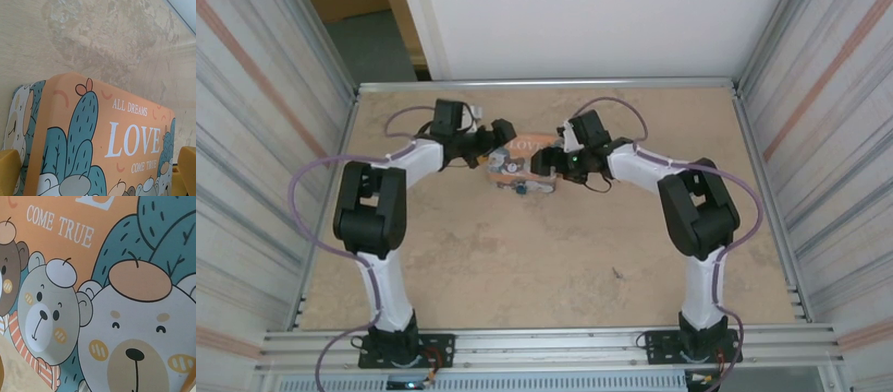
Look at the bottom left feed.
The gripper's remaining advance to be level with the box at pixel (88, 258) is 12 millimeters.
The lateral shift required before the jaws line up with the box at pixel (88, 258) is 6 millimeters left.
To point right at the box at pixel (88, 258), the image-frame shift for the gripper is up.
